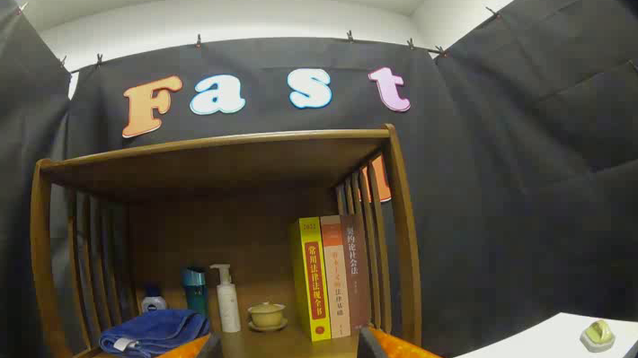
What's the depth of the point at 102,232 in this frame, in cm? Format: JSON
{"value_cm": 47.4}
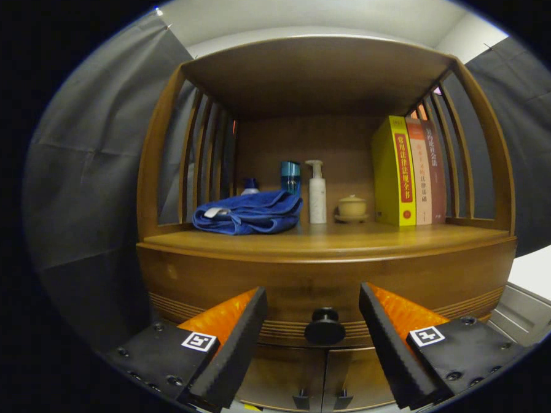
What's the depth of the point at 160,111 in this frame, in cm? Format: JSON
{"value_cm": 26.6}
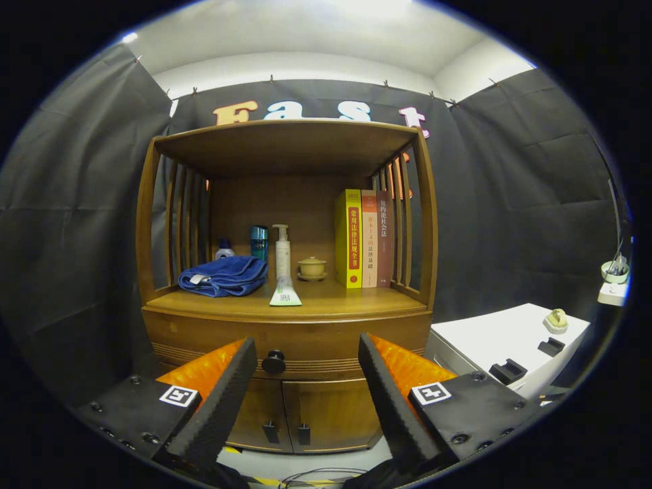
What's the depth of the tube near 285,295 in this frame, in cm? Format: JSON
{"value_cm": 42.9}
